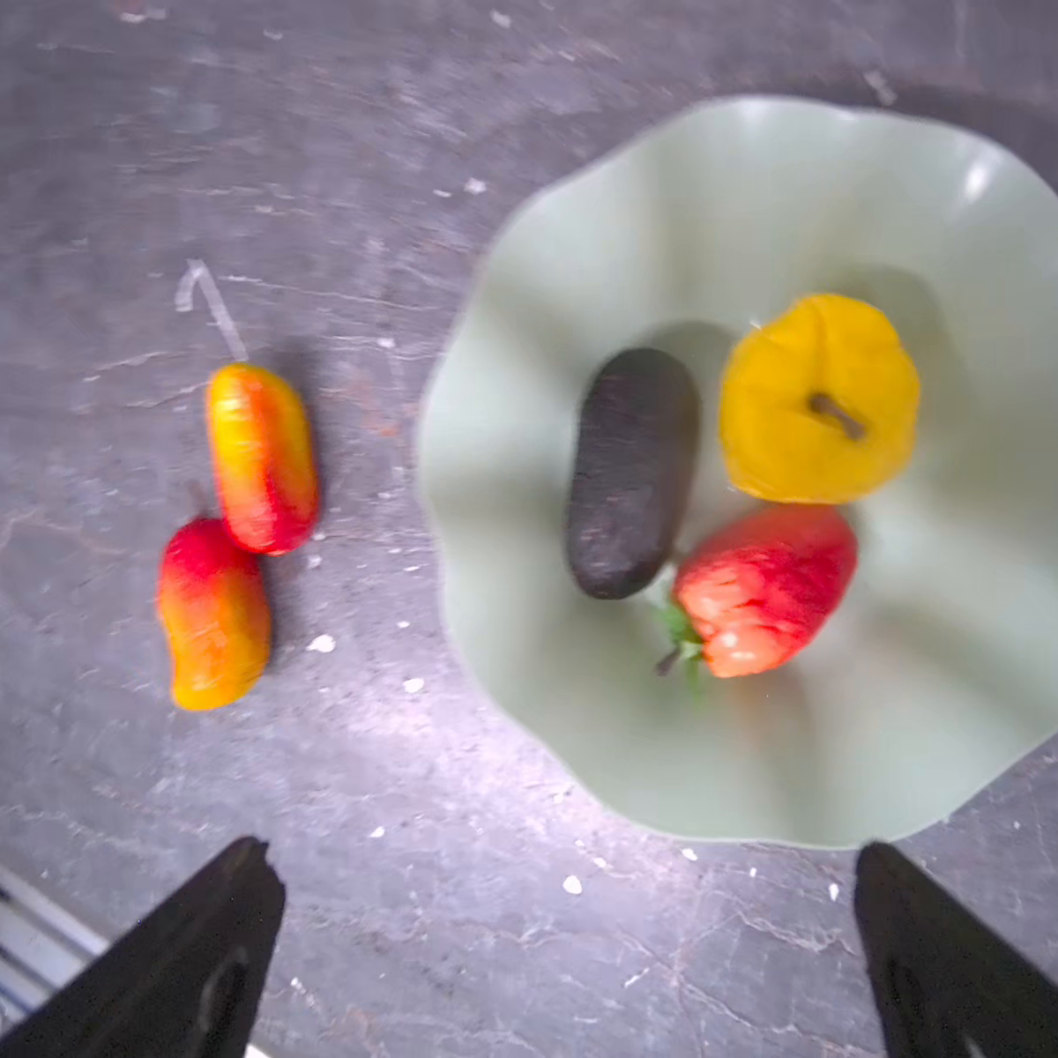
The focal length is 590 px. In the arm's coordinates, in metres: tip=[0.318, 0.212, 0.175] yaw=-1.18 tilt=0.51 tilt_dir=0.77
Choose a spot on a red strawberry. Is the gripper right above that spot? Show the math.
Red strawberry: pixel (763, 582)
Where the gripper would land: (659, 664)
Error right in the image ~ 0.039 m
Error up in the image ~ 0.034 m
Image right, in the arm's axes = (cos(yaw), sin(yaw)) = (cos(-1.18), sin(-1.18)) = (0.381, -0.925)
Image up, in the arm's axes = (-sin(yaw), cos(yaw)) = (0.925, 0.381)
Move = error right * image right + error up * image up = 0.039 * (0.381, -0.925) + 0.034 * (0.925, 0.381) = (0.046, -0.023) m
Goal = tip + move = (0.318, 0.212) + (0.046, -0.023) = (0.364, 0.189) m
Distance to move = sqrt(0.046**2 + (-0.023)**2) = 0.051 m
Lined up (within 0.02 m)? 0.051 >= 0.02, so no
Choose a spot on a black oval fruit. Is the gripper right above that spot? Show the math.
Black oval fruit: pixel (639, 416)
Where the gripper would land: (659, 664)
Error right in the image ~ -0.005 m
Error up in the image ~ 0.090 m
Image right, in the arm's axes = (cos(yaw), sin(yaw)) = (cos(-1.18), sin(-1.18)) = (0.381, -0.925)
Image up, in the arm's axes = (-sin(yaw), cos(yaw)) = (0.925, 0.381)
Move = error right * image right + error up * image up = -0.005 * (0.381, -0.925) + 0.090 * (0.925, 0.381) = (0.081, 0.039) m
Goal = tip + move = (0.318, 0.212) + (0.081, 0.039) = (0.399, 0.251) m
Distance to move = sqrt(0.081**2 + 0.039**2) = 0.090 m
Lined up (within 0.02 m)? 0.090 >= 0.02, so no
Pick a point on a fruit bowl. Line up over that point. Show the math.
Fruit bowl: pixel (756, 204)
Where the gripper would land: (659, 664)
Error right in the image ~ 0.037 m
Error up in the image ~ 0.157 m
Image right, in the arm's axes = (cos(yaw), sin(yaw)) = (cos(-1.18), sin(-1.18)) = (0.381, -0.925)
Image up, in the arm's axes = (-sin(yaw), cos(yaw)) = (0.925, 0.381)
Move = error right * image right + error up * image up = 0.037 * (0.381, -0.925) + 0.157 * (0.925, 0.381) = (0.159, 0.026) m
Goal = tip + move = (0.318, 0.212) + (0.159, 0.026) = (0.477, 0.238) m
Distance to move = sqrt(0.159**2 + 0.026**2) = 0.161 m
Already lined up (within 0.02 m)? 0.161 >= 0.02, so no
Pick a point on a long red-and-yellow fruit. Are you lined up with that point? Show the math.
Long red-and-yellow fruit: pixel (257, 420)
Where the gripper would land: (659, 664)
Error right in the image ~ -0.174 m
Error up in the image ~ 0.095 m
Image right, in the arm's axes = (cos(yaw), sin(yaw)) = (cos(-1.18), sin(-1.18)) = (0.381, -0.925)
Image up, in the arm's axes = (-sin(yaw), cos(yaw)) = (0.925, 0.381)
Move = error right * image right + error up * image up = -0.174 * (0.381, -0.925) + 0.095 * (0.925, 0.381) = (0.022, 0.197) m
Goal = tip + move = (0.318, 0.212) + (0.022, 0.197) = (0.340, 0.409) m
Distance to move = sqrt(0.022**2 + 0.197**2) = 0.198 m
Lined up (within 0.02 m)? 0.198 >= 0.02, so no
